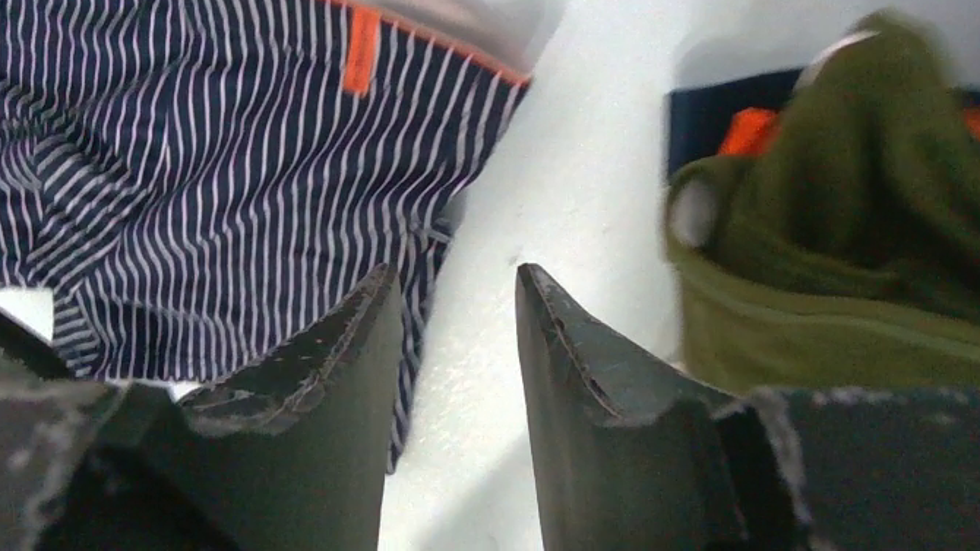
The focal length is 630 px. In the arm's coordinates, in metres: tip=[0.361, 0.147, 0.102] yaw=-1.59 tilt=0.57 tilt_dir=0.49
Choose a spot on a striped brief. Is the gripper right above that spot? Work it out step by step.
Striped brief: pixel (185, 138)
Spot straight below the gripper: (531, 160)
Offset right in the image ≈ -0.145 m
Offset up in the image ≈ -0.003 m
Image right, in the arm's axes = (cos(yaw), sin(yaw)) = (cos(-1.59), sin(-1.59)) = (-0.019, -1.000)
Image up, in the arm's axes = (-sin(yaw), cos(yaw)) = (1.000, -0.019)
Move = offset right × image right + offset up × image up = -0.145 × (-0.019, -1.000) + (-0.003) × (1.000, -0.019) = (0.000, 0.145) m
New position = tip + move = (0.361, 0.147) + (0.000, 0.145) = (0.361, 0.292) m
Distance to move = √(0.000² + 0.145²) = 0.145 m
Lined up (within 0.02 m)? 0.145 ≥ 0.02, so no
